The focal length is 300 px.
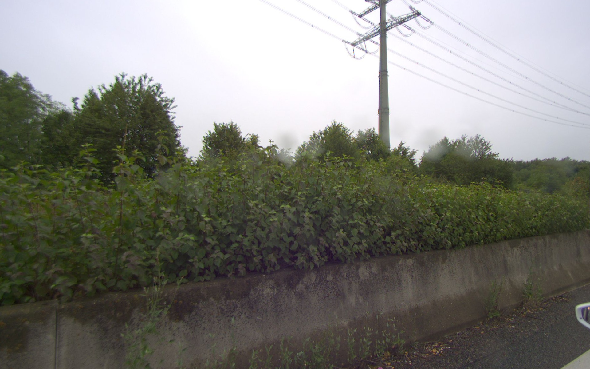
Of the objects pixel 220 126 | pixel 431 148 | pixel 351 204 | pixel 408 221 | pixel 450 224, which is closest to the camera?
pixel 351 204

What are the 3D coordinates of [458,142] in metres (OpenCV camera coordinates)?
(22.18, -5.88, 41.68)

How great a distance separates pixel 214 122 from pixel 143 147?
30.4 feet

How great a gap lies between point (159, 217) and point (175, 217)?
0.17 meters

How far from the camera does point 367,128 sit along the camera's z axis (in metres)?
43.9

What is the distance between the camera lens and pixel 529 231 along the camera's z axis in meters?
4.60

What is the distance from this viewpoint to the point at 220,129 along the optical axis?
32262 mm

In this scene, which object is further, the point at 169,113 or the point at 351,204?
the point at 169,113

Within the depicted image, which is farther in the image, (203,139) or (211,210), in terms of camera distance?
(203,139)

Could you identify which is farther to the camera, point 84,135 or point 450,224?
point 84,135

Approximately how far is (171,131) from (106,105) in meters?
5.21

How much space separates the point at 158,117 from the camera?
24776 millimetres

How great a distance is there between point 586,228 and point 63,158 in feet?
95.0

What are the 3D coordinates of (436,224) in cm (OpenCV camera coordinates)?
(161, 42, 350)

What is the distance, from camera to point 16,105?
21067 mm

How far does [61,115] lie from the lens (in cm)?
2463

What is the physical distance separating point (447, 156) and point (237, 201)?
150 feet

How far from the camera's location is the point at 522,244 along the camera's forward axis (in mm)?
4396

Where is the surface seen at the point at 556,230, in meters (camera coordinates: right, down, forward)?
(4.36, 0.71, 5.10)

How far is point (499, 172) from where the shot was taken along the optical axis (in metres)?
43.6

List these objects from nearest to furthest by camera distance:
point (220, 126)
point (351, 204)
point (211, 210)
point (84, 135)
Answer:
point (211, 210), point (351, 204), point (84, 135), point (220, 126)

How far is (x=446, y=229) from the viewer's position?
355cm

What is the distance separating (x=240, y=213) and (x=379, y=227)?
1.80m
